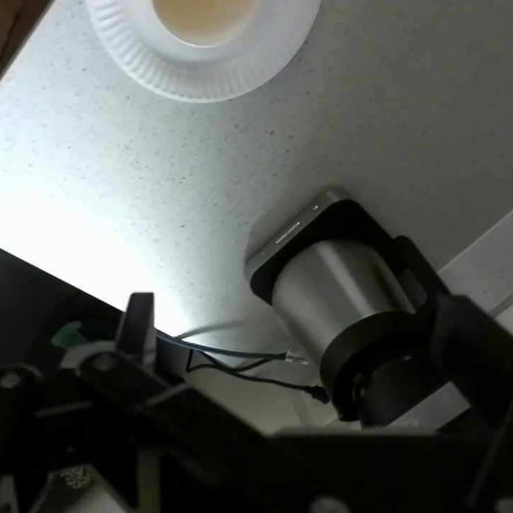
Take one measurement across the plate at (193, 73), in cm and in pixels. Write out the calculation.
Physical size ≈ 18.9 cm
Edge pixels: (107, 51), (296, 51)
Size in pixels = 296 - 107 = 189 px
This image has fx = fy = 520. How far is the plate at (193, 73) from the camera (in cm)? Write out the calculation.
Depth = focal length * physical size / size in pixels = 520 * 18.9 / 189 = 52.0 cm
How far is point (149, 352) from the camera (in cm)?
13.8
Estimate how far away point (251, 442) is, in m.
0.09
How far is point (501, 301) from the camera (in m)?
0.70
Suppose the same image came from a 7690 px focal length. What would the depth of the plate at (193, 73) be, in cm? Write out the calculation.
Depth = focal length * physical size / size in pixels = 7690 * 18.9 / 189 = 769.0 cm
